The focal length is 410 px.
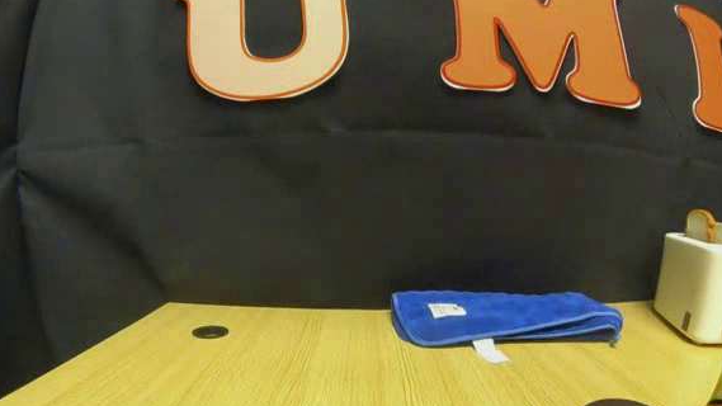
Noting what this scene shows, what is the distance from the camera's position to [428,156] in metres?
0.619

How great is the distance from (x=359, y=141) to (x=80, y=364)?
0.532 meters

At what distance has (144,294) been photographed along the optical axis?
64.1cm

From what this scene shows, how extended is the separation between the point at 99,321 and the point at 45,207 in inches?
10.47

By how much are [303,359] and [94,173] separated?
0.490 m

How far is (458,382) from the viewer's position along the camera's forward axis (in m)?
0.416

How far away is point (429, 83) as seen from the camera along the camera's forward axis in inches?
23.75

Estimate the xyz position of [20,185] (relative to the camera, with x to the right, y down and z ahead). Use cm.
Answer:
(-58.4, -5.9, 52.9)

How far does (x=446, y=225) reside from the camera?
24.94 inches

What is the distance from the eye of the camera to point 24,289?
51.7 centimetres

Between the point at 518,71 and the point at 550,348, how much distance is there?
1.526 ft

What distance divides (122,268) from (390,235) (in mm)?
472

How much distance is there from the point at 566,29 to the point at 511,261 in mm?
448

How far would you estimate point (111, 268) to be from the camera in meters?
0.610

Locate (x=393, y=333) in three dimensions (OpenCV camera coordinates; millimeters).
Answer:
(55, 219, 583)

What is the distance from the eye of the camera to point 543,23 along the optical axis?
1.826 ft

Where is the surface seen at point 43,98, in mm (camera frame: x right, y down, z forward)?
(-537, -238, 535)

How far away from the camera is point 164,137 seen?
60.1 cm
